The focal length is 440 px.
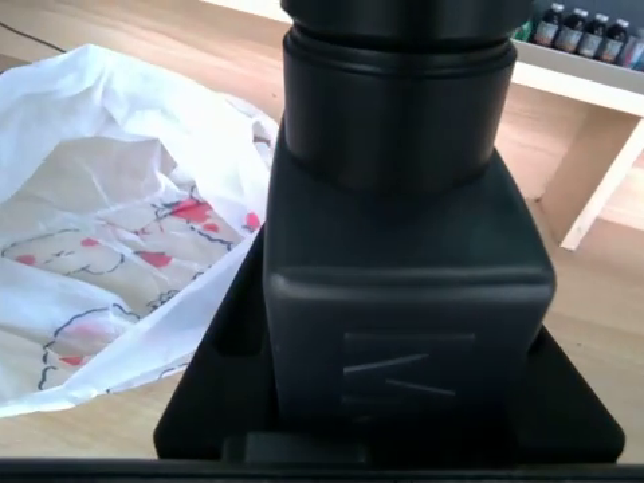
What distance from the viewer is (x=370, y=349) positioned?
6.0 centimetres

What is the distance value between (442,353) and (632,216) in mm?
629

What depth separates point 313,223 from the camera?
61 mm

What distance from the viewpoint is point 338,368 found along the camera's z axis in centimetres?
6.3

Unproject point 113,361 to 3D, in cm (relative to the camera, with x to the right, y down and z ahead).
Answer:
(-12.0, 6.9, 25.5)

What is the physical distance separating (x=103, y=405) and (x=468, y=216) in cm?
27.0

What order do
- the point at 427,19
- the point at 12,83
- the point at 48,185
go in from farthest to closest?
the point at 48,185
the point at 12,83
the point at 427,19

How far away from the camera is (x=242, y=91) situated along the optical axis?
0.59 m

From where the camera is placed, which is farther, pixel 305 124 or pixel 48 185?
pixel 48 185

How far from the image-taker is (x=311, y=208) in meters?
0.06

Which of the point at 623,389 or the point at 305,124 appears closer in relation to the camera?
the point at 305,124

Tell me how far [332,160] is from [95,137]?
0.45 m

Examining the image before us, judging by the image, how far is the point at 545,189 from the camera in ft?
1.87

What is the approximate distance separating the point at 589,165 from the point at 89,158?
20.86 inches

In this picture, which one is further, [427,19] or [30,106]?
[30,106]

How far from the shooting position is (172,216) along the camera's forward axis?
41.7 cm

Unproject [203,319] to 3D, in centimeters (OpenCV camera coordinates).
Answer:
(-7.9, 5.2, 29.4)

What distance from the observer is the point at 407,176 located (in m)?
0.06

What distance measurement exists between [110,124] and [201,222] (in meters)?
0.14

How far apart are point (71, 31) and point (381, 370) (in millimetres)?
706

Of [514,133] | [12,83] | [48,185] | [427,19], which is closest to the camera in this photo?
[427,19]

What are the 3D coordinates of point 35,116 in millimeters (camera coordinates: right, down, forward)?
(-244, -107, 378)

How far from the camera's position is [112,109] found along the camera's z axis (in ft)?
1.40
